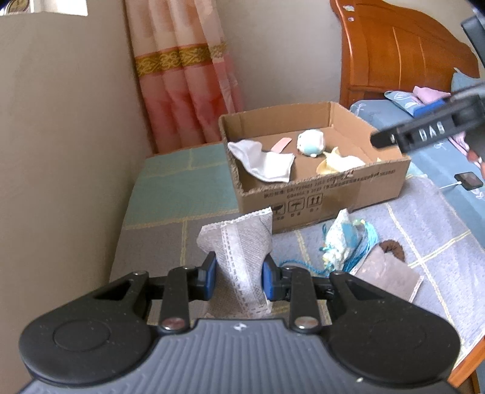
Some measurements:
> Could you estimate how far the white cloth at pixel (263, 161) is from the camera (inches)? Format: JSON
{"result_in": 14.4}
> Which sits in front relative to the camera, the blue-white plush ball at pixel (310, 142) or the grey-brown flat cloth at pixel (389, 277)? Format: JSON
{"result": "grey-brown flat cloth"}
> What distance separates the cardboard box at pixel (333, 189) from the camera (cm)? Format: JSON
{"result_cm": 25.5}
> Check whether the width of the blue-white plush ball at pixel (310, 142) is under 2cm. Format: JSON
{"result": false}
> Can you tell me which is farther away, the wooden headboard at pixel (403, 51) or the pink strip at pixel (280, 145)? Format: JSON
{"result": "wooden headboard"}
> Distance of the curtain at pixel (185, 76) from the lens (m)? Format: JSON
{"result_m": 0.594}
